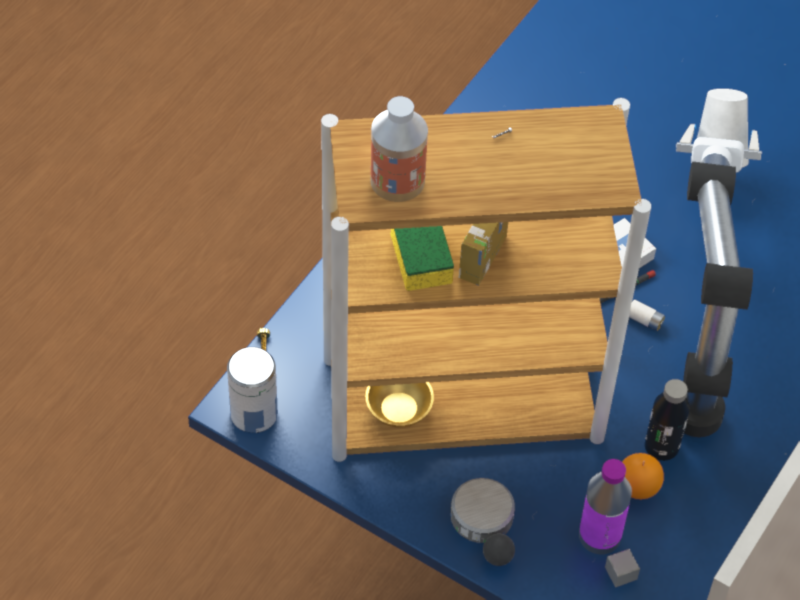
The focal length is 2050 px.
[INFO] depth to the ball seen at (498, 549): 2.7 m
[INFO] distance between pixel (591, 171) and the can seen at (252, 389): 0.6 m
[INFO] viewer distance to the box seen at (480, 250): 2.5 m
[INFO] depth at pixel (503, 479): 2.8 m
[INFO] the can seen at (252, 389) distance from viewpoint: 2.8 m
[INFO] the box seen at (480, 250) to the ball seen at (498, 549) straight line: 0.4 m
